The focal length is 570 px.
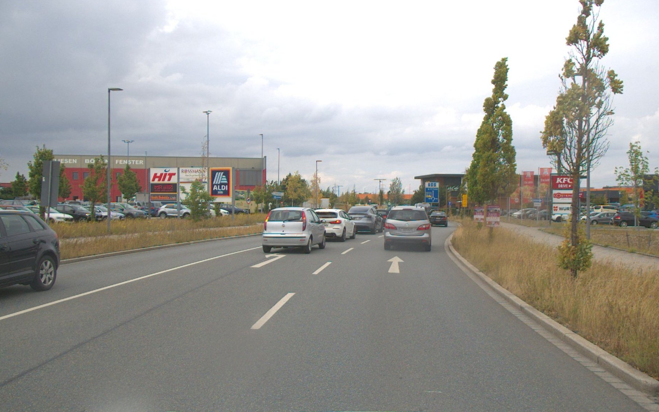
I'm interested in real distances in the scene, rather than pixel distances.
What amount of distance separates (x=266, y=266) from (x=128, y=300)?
18.9ft

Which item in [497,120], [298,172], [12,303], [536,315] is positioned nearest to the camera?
[536,315]

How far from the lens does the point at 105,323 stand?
24.1ft

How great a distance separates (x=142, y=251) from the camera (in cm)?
2048

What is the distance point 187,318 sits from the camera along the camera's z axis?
25.3ft

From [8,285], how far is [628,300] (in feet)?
30.8

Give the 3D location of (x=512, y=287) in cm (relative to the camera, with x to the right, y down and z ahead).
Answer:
(337, 143, 1047)

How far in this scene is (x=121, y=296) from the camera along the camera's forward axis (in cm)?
960

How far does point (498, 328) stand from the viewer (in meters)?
7.53

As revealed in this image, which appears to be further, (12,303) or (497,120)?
(497,120)

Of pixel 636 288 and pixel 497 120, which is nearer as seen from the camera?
pixel 636 288

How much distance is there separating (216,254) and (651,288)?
13.5 m

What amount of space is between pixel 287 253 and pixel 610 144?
35.3ft

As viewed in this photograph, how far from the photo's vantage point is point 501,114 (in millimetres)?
22666

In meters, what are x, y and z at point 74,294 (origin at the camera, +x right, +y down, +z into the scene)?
(-4.48, 1.48, 10.09)

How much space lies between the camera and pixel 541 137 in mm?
10900

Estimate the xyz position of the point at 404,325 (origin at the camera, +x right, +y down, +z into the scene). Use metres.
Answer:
(0.99, 1.50, 7.50)

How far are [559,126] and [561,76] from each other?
0.92m

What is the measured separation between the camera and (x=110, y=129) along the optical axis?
29.4 metres

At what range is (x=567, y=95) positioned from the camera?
10538 mm

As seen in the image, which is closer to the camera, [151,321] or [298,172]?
[151,321]

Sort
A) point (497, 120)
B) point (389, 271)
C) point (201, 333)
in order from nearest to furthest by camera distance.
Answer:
point (201, 333)
point (389, 271)
point (497, 120)

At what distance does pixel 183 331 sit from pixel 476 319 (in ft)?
13.0
